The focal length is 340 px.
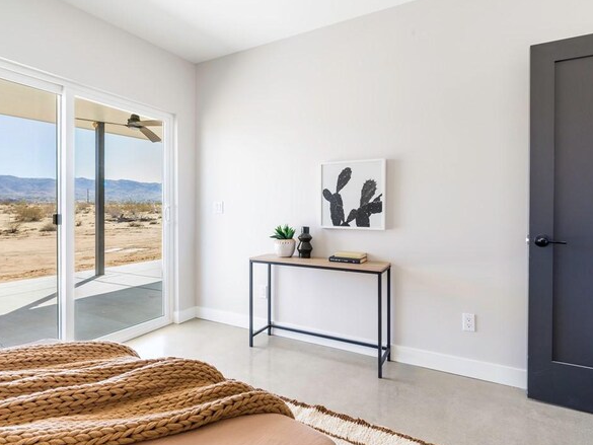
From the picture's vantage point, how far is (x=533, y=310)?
1976 mm

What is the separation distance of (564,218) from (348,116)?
1589 millimetres

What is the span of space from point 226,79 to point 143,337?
254 centimetres

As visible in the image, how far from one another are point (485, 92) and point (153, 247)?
302 cm

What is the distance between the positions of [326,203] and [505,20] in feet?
5.53

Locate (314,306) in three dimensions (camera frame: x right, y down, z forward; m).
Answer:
(0.16, 0.72, 2.87)

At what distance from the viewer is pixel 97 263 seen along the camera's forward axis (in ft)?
9.22

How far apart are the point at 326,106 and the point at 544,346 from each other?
7.27 feet

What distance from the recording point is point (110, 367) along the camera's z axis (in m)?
0.94

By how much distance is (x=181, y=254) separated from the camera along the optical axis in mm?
3417

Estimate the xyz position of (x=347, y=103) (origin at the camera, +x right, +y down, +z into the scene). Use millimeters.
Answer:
(406, -947, 2691)

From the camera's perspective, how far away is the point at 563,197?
1918 millimetres

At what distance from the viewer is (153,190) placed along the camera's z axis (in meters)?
3.22

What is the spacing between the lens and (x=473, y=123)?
225cm

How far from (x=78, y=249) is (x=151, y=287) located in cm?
79

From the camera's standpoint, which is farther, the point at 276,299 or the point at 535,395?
the point at 276,299

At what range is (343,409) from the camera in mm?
1907

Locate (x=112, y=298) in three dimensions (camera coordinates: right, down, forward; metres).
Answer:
(-1.60, 0.66, 2.94)

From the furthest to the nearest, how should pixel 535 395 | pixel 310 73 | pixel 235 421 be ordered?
pixel 310 73 > pixel 535 395 > pixel 235 421

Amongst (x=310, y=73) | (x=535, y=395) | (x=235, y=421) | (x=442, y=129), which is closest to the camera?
(x=235, y=421)

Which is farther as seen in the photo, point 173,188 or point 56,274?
point 173,188

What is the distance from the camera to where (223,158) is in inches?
131
